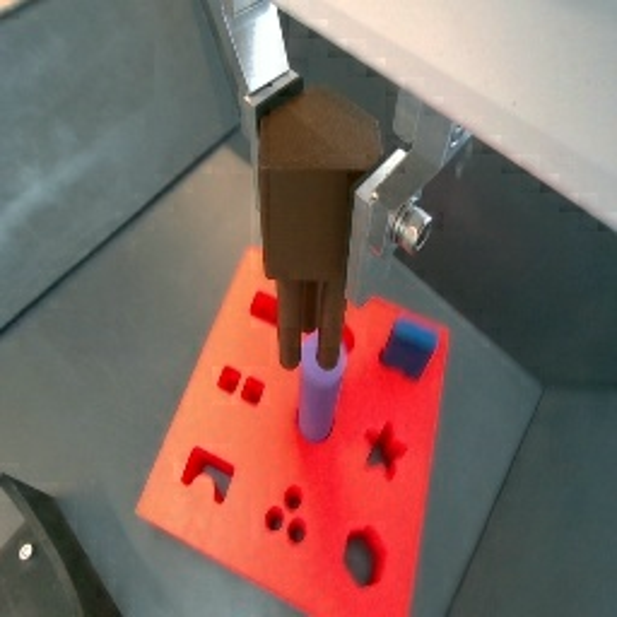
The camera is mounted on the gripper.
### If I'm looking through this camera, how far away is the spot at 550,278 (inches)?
14.6 inches or so.

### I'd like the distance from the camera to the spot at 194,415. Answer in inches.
The spot at 194,415 sits about 13.7 inches away.

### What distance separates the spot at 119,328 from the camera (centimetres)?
The spot at 119,328 sits about 43.7 centimetres away.

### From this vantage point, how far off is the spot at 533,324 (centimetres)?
Roughly 40.2 centimetres from the viewpoint.

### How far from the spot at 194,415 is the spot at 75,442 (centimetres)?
The distance is about 14.1 centimetres.

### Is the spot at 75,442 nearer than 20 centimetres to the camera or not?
nope

